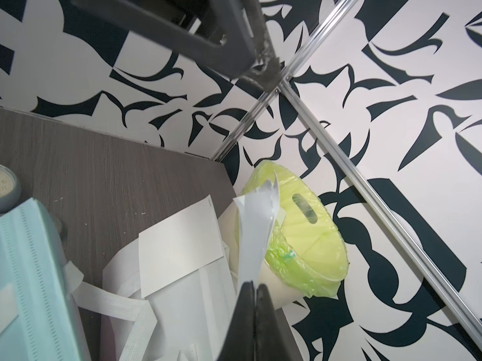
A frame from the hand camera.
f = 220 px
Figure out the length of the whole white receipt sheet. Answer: 5.0 inches
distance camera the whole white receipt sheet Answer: 11.9 inches
